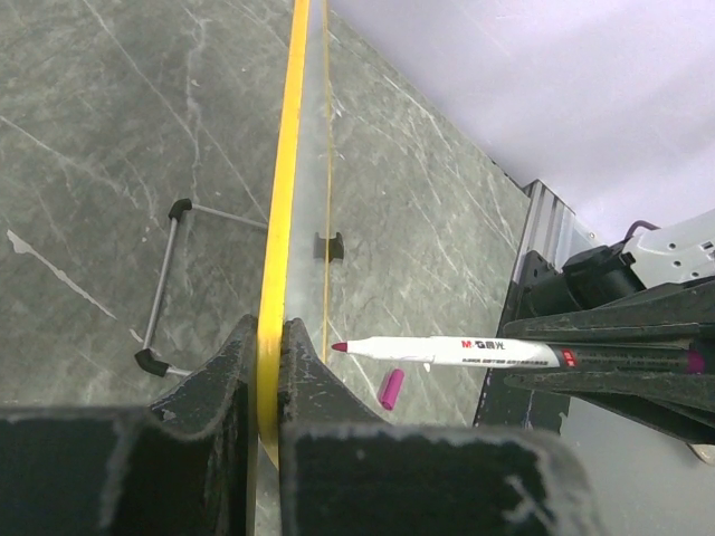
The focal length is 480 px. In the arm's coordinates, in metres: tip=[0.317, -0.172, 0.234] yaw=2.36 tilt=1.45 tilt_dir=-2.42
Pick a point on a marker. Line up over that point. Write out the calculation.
Marker: pixel (439, 351)
Where the gripper would land: (125, 452)
Gap right in the image ≈ 0.056 m
Gap up in the image ≈ -0.001 m
Image right, in the arm's axes = (cos(yaw), sin(yaw)) = (cos(2.36), sin(2.36)) = (-0.710, 0.704)
Image up, in the arm's axes = (-sin(yaw), cos(yaw)) = (-0.704, -0.710)
Move = gap right × image right + gap up × image up = 0.056 × (-0.710, 0.704) + (-0.001) × (-0.704, -0.710) = (-0.039, 0.040) m
New position = tip + move = (0.317, -0.172) + (-0.039, 0.040) = (0.278, -0.132) m
Length of the move = √((-0.039)² + 0.040²) = 0.056 m
Lined up before moving (within 0.02 m)? 0.056 ≥ 0.02, so no
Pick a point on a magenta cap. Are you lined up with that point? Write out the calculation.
Magenta cap: pixel (389, 390)
Where the gripper would land: (125, 452)
Gap right in the image ≈ 0.229 m
Gap up in the image ≈ 0.078 m
Image right, in the arm's axes = (cos(yaw), sin(yaw)) = (cos(2.36), sin(2.36)) = (-0.710, 0.704)
Image up, in the arm's axes = (-sin(yaw), cos(yaw)) = (-0.704, -0.710)
Move = gap right × image right + gap up × image up = 0.229 × (-0.710, 0.704) + 0.078 × (-0.704, -0.710) = (-0.218, 0.106) m
New position = tip + move = (0.317, -0.172) + (-0.218, 0.106) = (0.099, -0.066) m
Length of the move = √((-0.218)² + 0.106²) = 0.242 m
Lined up (within 0.02 m)? 0.242 ≥ 0.02, so no
